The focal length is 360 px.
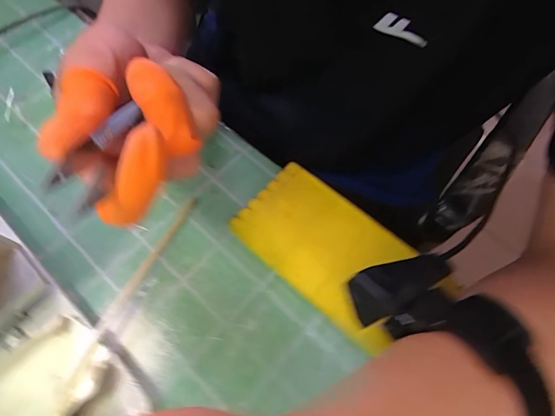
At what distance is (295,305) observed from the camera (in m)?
0.269

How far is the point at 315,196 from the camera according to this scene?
0.961 ft

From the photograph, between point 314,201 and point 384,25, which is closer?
point 384,25

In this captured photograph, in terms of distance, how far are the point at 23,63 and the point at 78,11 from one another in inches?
3.59

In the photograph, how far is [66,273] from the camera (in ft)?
0.909

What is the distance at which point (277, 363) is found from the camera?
9.94 inches

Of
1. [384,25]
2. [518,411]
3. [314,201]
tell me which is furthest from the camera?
[314,201]

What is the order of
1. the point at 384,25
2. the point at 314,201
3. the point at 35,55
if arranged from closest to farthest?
the point at 384,25
the point at 314,201
the point at 35,55

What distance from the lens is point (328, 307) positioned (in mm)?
249

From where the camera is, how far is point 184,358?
0.249 meters

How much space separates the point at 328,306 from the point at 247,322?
0.061 metres

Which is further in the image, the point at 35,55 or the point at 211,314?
the point at 35,55

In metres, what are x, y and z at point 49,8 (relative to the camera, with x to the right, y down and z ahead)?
(-0.251, -0.220, 0.392)

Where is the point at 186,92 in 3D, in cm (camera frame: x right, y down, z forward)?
(-4.5, -5.7, 17.5)

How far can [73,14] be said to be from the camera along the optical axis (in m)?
0.395

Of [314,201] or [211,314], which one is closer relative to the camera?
[211,314]

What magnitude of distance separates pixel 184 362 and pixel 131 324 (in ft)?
0.161

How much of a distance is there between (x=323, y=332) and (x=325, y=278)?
0.129 ft

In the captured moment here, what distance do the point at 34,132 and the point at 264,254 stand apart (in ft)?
0.827

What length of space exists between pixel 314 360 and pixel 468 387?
0.117 metres

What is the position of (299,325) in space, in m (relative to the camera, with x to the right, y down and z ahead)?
(0.016, 0.087, 0.263)

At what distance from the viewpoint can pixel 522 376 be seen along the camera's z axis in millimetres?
160

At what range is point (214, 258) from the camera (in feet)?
0.921
